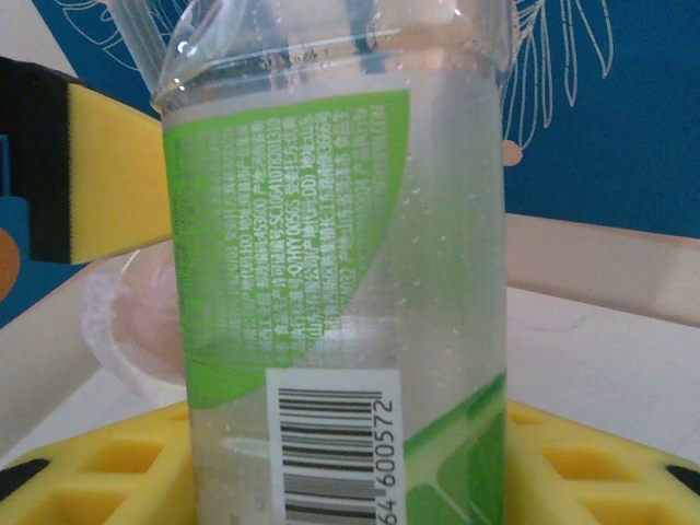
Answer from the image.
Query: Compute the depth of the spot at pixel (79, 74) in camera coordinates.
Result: 0.653 metres.
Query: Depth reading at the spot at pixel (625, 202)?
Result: 0.482 metres.
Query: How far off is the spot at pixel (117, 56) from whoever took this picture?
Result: 0.691 metres.
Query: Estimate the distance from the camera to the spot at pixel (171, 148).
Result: 0.062 metres.
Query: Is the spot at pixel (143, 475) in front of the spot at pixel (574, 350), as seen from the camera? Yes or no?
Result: Yes.
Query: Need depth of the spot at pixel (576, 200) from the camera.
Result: 0.511 metres.
